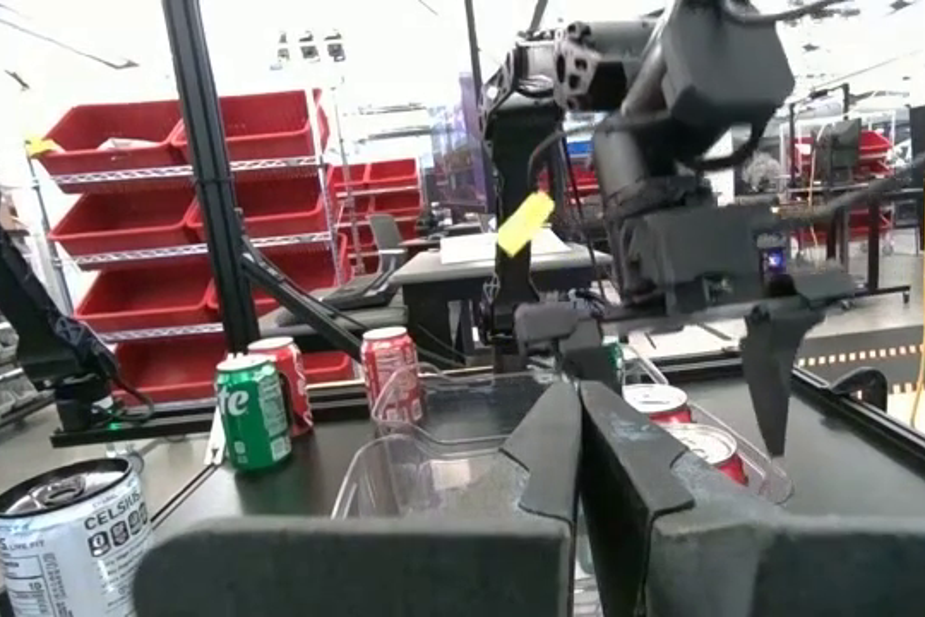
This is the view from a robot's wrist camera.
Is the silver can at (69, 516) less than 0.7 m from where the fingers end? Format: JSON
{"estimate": true}

